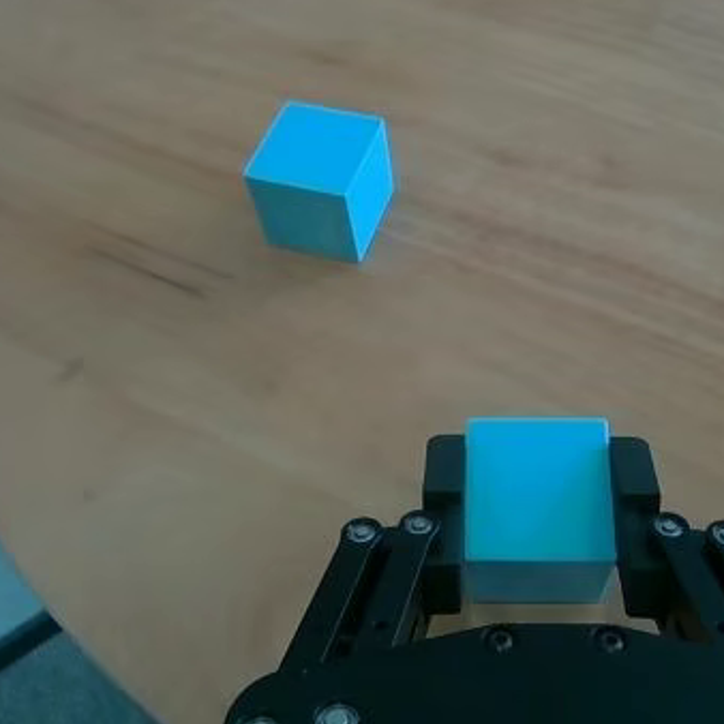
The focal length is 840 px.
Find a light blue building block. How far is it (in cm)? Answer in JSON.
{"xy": [320, 185], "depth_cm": 22.2}
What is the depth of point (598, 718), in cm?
9.6
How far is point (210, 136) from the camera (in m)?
0.28
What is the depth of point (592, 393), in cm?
21.7
